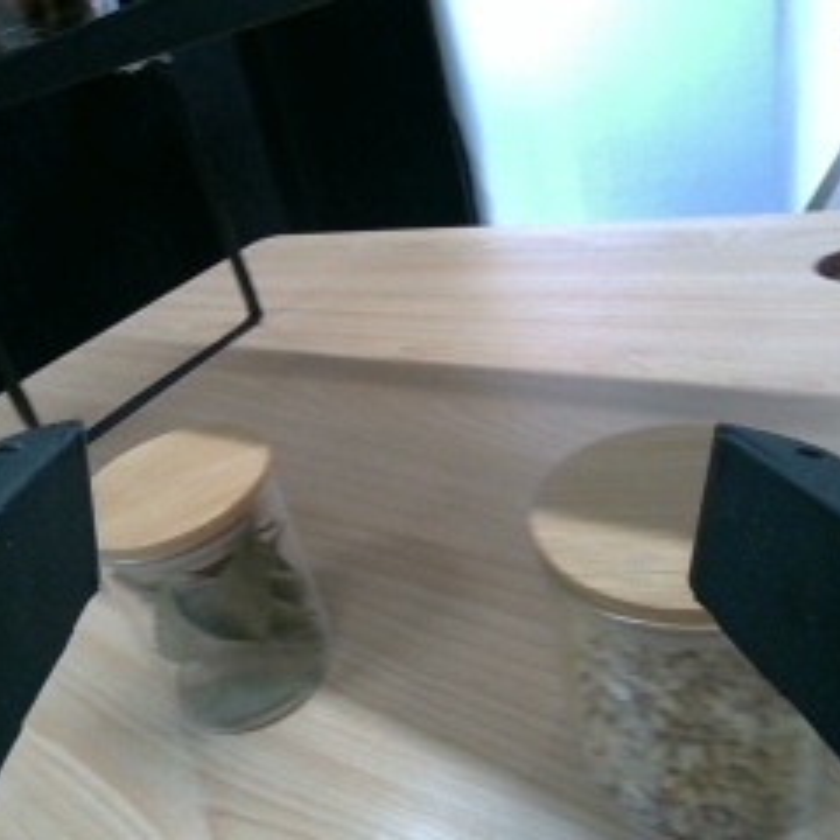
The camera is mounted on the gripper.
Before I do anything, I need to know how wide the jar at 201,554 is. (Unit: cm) 5.7 centimetres.
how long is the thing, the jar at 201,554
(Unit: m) 0.101 metres.
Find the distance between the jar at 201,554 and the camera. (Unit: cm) 22.2 centimetres.
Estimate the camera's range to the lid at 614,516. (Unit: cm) 17.7 centimetres.
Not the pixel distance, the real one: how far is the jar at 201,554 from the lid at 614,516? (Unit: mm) 114 millimetres.
